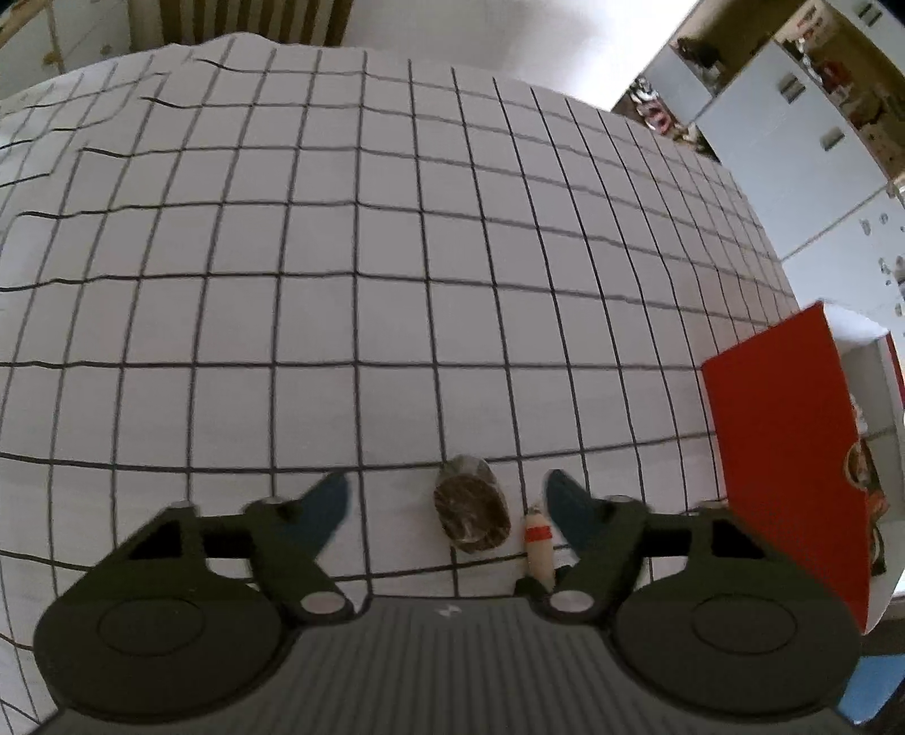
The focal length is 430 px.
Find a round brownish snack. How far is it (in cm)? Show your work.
Position in the image: (469, 504)
Edges: (438, 515), (501, 493)
Span in pixels = √((501 - 438)² + (515 - 493)²) = 67 px
Real span ≈ 2.5 cm
Depth = focal length × real span / span in pixels = 430 × 2.5 / 67 = 16.0 cm
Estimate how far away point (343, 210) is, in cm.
21.0
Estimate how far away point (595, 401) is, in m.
0.22
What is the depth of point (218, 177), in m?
0.19
